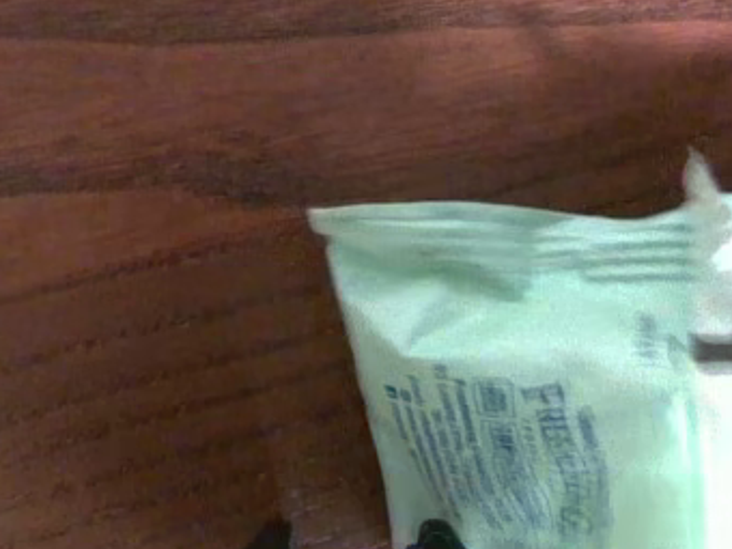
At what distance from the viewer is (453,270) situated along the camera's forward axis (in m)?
0.09

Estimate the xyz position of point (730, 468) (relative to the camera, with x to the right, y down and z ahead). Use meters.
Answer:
(0.049, 0.026, 0.094)

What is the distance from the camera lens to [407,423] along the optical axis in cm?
9.1

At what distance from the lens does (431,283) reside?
91 millimetres

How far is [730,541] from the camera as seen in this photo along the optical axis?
0.307 feet

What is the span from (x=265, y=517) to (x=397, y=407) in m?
0.02

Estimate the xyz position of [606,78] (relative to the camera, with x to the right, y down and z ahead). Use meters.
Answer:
(0.033, -0.027, 0.097)

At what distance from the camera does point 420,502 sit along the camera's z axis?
93 mm

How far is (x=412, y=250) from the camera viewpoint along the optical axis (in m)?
0.09

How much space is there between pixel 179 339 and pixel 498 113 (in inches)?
2.01

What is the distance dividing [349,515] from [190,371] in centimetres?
3.0

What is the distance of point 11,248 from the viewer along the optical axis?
0.271 ft

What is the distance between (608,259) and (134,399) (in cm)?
6.5

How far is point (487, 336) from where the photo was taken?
9.0cm

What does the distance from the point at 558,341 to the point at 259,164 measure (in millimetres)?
44

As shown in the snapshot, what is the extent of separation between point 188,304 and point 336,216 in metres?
0.02

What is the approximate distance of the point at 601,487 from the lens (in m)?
0.09

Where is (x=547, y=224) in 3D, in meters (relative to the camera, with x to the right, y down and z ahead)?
(0.024, -0.007, 0.095)
